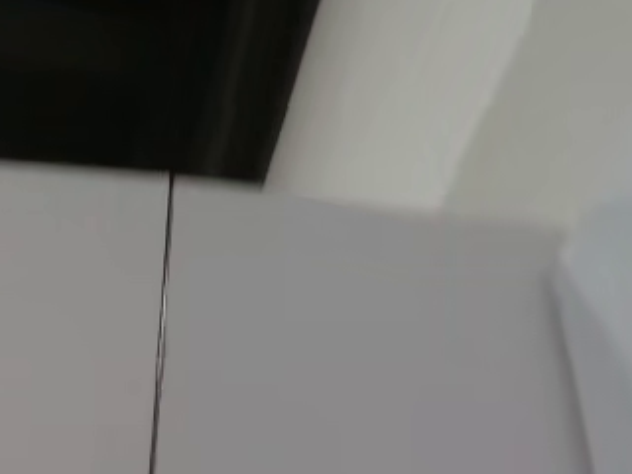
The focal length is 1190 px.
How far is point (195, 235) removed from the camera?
0.99 m

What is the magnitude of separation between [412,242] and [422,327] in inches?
3.35

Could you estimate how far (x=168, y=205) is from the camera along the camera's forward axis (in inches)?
39.67

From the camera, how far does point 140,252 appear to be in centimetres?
97.3

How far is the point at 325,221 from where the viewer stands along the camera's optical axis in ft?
3.38

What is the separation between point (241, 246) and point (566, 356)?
0.944ft

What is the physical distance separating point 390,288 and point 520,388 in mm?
136

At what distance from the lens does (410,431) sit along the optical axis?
0.93 meters

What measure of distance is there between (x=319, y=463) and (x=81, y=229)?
0.882ft

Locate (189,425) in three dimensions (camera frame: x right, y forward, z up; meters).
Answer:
(-0.092, 0.895, -0.139)

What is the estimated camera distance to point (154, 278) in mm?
960

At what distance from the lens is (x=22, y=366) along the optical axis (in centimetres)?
89.7

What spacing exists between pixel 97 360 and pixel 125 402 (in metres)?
0.04

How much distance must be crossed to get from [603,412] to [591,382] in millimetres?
35

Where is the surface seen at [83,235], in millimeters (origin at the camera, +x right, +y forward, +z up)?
(-184, 972, 2)

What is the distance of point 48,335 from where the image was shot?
3.003ft

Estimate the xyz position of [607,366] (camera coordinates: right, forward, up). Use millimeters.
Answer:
(230, 931, -103)

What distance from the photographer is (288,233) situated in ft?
3.32
